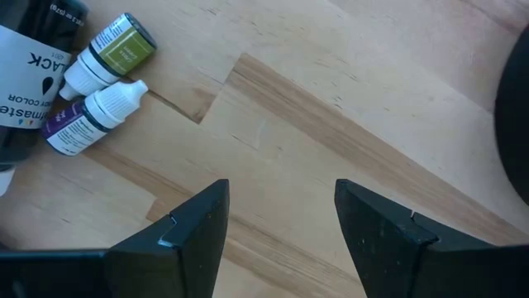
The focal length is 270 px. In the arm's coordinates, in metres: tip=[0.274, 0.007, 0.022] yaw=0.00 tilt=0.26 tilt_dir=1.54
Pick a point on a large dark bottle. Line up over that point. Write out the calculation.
Large dark bottle: pixel (41, 23)
Where the gripper would land: (283, 177)
Offset right in the image ≈ -0.097 m
Offset up in the image ≈ 0.067 m
Image right, in the arm's axes = (cos(yaw), sin(yaw)) = (cos(0.00), sin(0.00)) = (1.000, 0.000)
Image up, in the arm's axes = (-sin(yaw), cos(yaw)) = (0.000, 1.000)
Move = offset right · image right + offset up · image up = -0.097 · (1.000, 0.000) + 0.067 · (0.000, 1.000) = (-0.097, 0.067) m
New position = tip + move = (0.274, 0.007) + (-0.097, 0.067) = (0.177, 0.074) m
Length of the move = √((-0.097)² + 0.067²) = 0.118 m
Lined up to begin with (within 0.02 m)? 0.118 ≥ 0.02, so no
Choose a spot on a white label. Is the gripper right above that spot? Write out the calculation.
White label: pixel (34, 63)
Where the gripper would land: (283, 177)
Offset right in the image ≈ -0.102 m
Offset up in the image ≈ 0.052 m
Image right, in the arm's axes = (cos(yaw), sin(yaw)) = (cos(0.00), sin(0.00)) = (1.000, 0.000)
Image up, in the arm's axes = (-sin(yaw), cos(yaw)) = (0.000, 1.000)
Move = offset right · image right + offset up · image up = -0.102 · (1.000, 0.000) + 0.052 · (0.000, 1.000) = (-0.102, 0.052) m
New position = tip + move = (0.274, 0.007) + (-0.102, 0.052) = (0.172, 0.059) m
Length of the move = √((-0.102)² + 0.052²) = 0.114 m
Lined up (within 0.02 m)? 0.114 ≥ 0.02, so no
